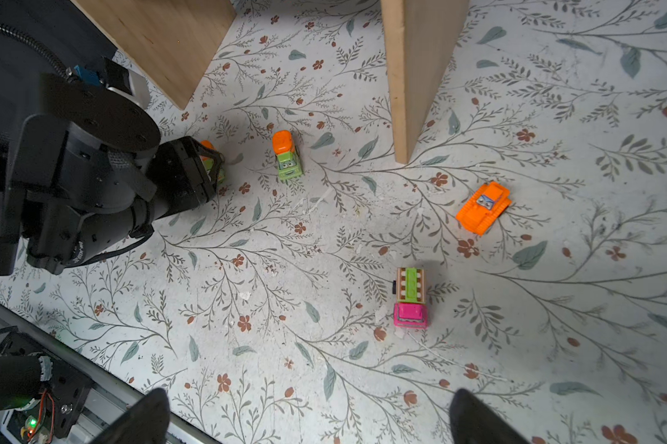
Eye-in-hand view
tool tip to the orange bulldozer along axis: 7.1 inches
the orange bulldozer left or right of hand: Right
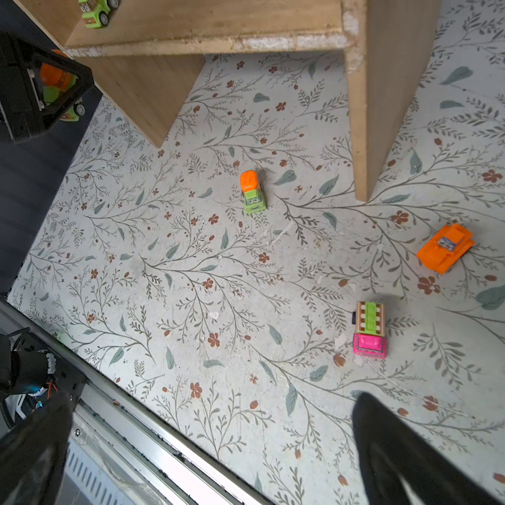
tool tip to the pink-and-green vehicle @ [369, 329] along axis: 5.8 inches
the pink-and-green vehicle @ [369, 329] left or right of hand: Right
